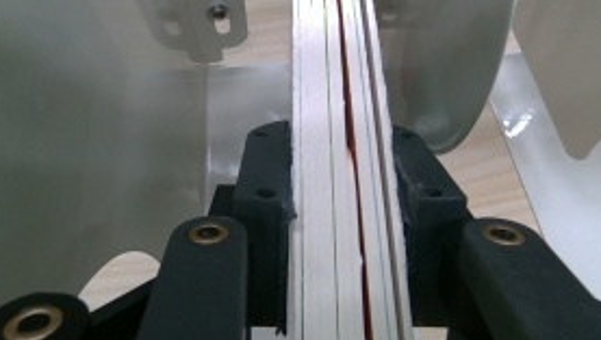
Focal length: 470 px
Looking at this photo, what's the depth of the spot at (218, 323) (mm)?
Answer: About 56 mm
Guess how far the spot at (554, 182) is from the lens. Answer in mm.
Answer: About 211 mm
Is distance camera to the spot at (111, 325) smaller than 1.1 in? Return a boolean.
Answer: False
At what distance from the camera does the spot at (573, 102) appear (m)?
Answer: About 0.188 m
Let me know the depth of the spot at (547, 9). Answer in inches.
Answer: About 7.6 in
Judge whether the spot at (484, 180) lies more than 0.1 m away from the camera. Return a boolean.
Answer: True
